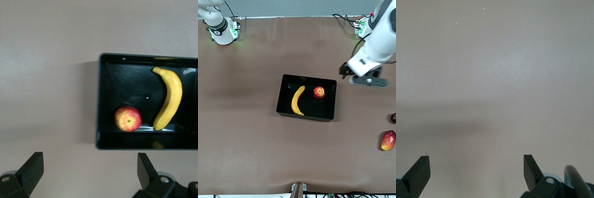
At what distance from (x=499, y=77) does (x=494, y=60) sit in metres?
0.07

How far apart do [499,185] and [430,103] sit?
17.70 inches

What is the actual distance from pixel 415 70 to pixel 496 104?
0.34 metres

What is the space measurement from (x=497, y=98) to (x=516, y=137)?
18.1 centimetres

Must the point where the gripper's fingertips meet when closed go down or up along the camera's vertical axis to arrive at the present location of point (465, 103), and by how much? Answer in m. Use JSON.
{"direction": "up", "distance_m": 0.042}

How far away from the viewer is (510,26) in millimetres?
598

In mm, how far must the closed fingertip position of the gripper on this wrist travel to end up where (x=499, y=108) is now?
473

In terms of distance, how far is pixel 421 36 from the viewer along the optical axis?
59.4cm

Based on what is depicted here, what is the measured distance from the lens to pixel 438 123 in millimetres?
636

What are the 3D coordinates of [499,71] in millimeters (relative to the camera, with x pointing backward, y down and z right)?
(-617, -104, 16)

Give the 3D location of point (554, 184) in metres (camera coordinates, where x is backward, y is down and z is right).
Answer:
(-0.105, 0.055, 0.038)

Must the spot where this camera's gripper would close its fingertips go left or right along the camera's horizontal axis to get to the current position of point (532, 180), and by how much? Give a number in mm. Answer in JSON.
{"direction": "right", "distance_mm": 47}

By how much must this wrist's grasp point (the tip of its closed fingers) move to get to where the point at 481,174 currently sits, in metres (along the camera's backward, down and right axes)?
(-0.503, 0.256, -0.036)

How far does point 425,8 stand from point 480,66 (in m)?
0.29

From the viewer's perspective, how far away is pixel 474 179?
668mm

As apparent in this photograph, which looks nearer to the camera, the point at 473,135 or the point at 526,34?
the point at 526,34

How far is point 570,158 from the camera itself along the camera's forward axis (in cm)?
66.5

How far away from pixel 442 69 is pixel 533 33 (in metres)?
0.37

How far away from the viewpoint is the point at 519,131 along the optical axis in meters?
0.65

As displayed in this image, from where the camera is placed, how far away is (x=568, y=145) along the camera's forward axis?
0.66m

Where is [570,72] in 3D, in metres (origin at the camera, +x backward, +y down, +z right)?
(-0.623, -0.102, 0.289)

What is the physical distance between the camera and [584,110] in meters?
0.64

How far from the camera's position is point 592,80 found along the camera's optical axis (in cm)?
62.9
